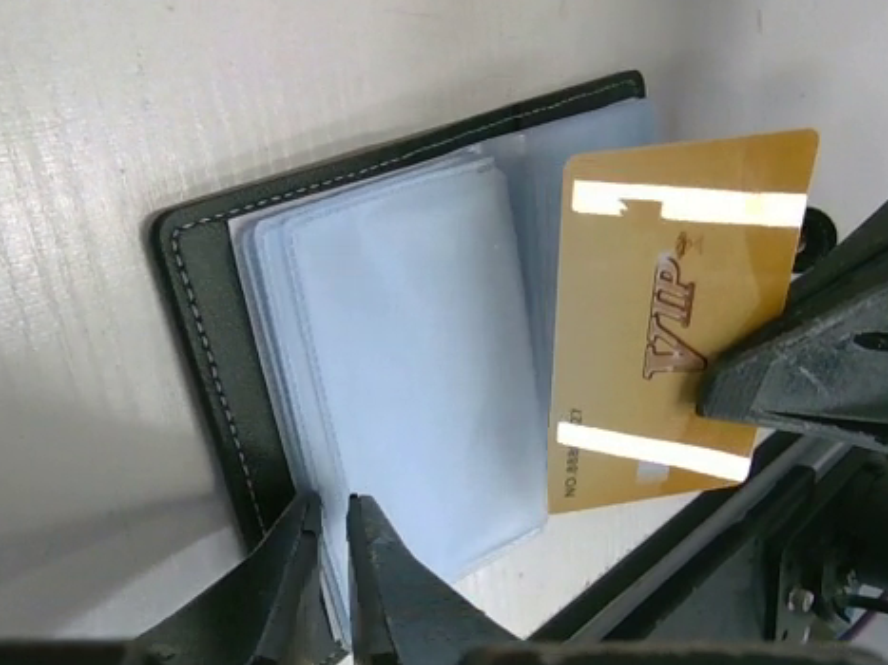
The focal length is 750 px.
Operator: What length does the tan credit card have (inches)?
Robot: 3
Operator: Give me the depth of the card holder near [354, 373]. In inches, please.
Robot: 6
